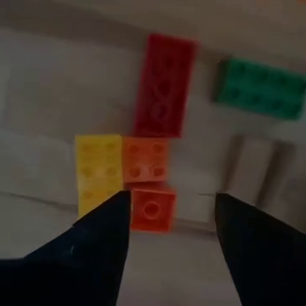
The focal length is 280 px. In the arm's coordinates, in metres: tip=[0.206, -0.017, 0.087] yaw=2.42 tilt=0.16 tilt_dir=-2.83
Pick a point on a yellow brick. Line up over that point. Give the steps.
Yellow brick: pixel (98, 173)
Where the gripper would land: (154, 154)
Gap right in the picture: about -0.039 m
Gap up in the picture: about -0.012 m
Picture right, in the arm's axes = (cos(yaw), sin(yaw)) = (cos(2.42), sin(2.42)) = (-0.751, 0.661)
Picture up, in the arm's axes = (-sin(yaw), cos(yaw)) = (-0.661, -0.751)
Move = gap right * picture right + gap up * picture up = -0.039 * (-0.751, 0.661) + (-0.012) * (-0.661, -0.751) = (0.037, -0.017) m
Goal = tip + move = (0.206, -0.017) + (0.037, -0.017) = (0.243, -0.034) m
Length of the move = sqrt(0.037^2 + (-0.017)^2) = 0.041 m
Lined up already (within 0.02 m)? 0.041 >= 0.02, so no
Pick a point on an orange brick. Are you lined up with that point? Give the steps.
Orange brick: pixel (151, 209)
Where the gripper would land: (154, 154)
Gap right in the picture: about -0.002 m
Gap up in the picture: about -0.040 m
Picture right, in the arm's axes = (cos(yaw), sin(yaw)) = (cos(2.42), sin(2.42)) = (-0.751, 0.661)
Picture up, in the arm's axes = (-sin(yaw), cos(yaw)) = (-0.661, -0.751)
Move = gap right * picture right + gap up * picture up = -0.002 * (-0.751, 0.661) + (-0.040) * (-0.661, -0.751) = (0.028, 0.029) m
Goal = tip + move = (0.206, -0.017) + (0.028, 0.029) = (0.234, 0.012) m
Length of the move = sqrt(0.028^2 + 0.029^2) = 0.040 m
Lined up (within 0.02 m)? 0.040 >= 0.02, so no
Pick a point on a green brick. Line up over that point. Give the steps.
Green brick: pixel (263, 88)
Where the gripper would land: (154, 154)
Gap right in the picture: about 0.077 m
Gap up in the picture: about 0.045 m
Picture right, in the arm's axes = (cos(yaw), sin(yaw)) = (cos(2.42), sin(2.42)) = (-0.751, 0.661)
Picture up, in the arm's axes = (-sin(yaw), cos(yaw)) = (-0.661, -0.751)
Move = gap right * picture right + gap up * picture up = 0.077 * (-0.751, 0.661) + 0.045 * (-0.661, -0.751) = (-0.088, 0.017) m
Goal = tip + move = (0.206, -0.017) + (-0.088, 0.017) = (0.118, 0.000) m
Length of the move = sqrt((-0.088)^2 + 0.017^2) = 0.090 m
Lined up already (within 0.02 m)? 0.090 >= 0.02, so no
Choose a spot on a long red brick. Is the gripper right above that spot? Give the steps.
Long red brick: pixel (164, 85)
Where the gripper would land: (154, 154)
Gap right in the picture: about 0.006 m
Gap up in the picture: about 0.046 m
Picture right, in the arm's axes = (cos(yaw), sin(yaw)) = (cos(2.42), sin(2.42)) = (-0.751, 0.661)
Picture up, in the arm's axes = (-sin(yaw), cos(yaw)) = (-0.661, -0.751)
Move = gap right * picture right + gap up * picture up = 0.006 * (-0.751, 0.661) + 0.046 * (-0.661, -0.751) = (-0.035, -0.031) m
Goal = tip + move = (0.206, -0.017) + (-0.035, -0.031) = (0.171, -0.048) m
Length of the move = sqrt((-0.035)^2 + (-0.031)^2) = 0.047 m
Lined up (within 0.02 m)? 0.047 >= 0.02, so no
